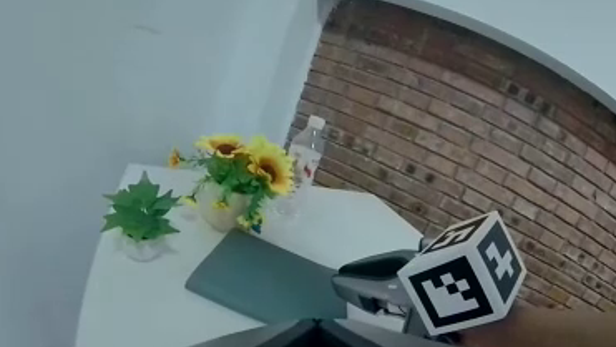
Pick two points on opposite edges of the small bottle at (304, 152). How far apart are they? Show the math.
Physical size ≈ 22.0 cm
Opposite edges: (282, 213), (318, 116)
Apparent size = √((318 − 282)² + (213 − 116)²) = 103 px
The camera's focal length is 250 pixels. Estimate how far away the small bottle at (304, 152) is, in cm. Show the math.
Depth = focal length × physical size ÷ apparent size = 250 × 22.0 ÷ 103 = 53.4 cm
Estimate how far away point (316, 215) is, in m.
0.628
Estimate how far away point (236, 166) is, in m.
0.390
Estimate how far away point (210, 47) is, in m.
0.663
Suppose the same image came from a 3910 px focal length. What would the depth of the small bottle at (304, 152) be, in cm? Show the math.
Depth = focal length × physical size ÷ apparent size = 3910 × 22.0 ÷ 103 = 835.1 cm
